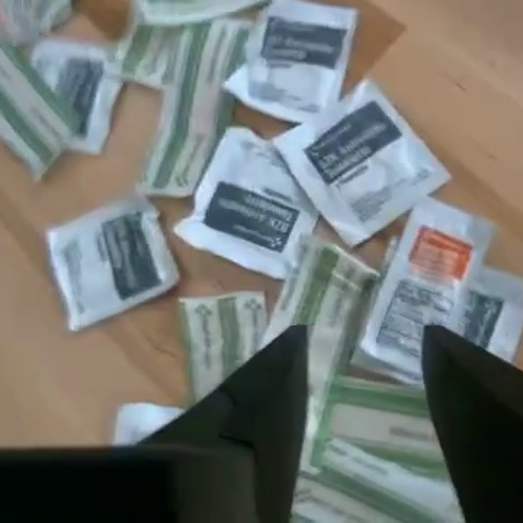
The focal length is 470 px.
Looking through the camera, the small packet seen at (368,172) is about 0.189 m away.
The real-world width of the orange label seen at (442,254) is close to 0.020 m.
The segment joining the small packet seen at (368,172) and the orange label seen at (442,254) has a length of 0.045 m.
